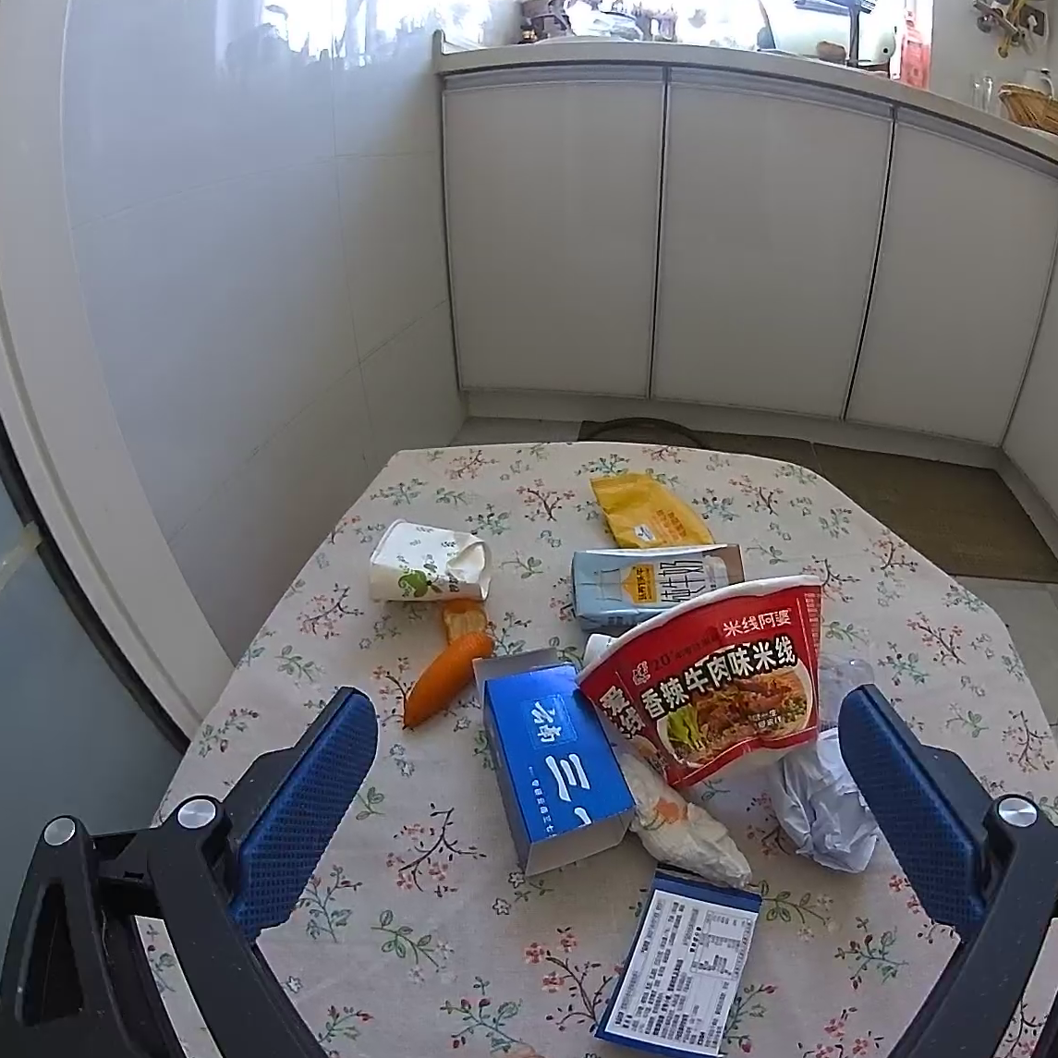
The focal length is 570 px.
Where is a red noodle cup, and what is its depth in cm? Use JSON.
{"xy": [705, 685], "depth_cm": 27.4}
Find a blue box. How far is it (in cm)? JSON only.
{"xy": [566, 797], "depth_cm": 26.2}
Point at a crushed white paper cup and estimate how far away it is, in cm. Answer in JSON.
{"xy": [418, 560], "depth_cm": 40.3}
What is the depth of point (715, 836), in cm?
26.2
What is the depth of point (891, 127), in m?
0.711
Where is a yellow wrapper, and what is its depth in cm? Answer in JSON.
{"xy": [644, 514], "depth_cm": 47.6}
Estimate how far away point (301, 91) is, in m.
0.436
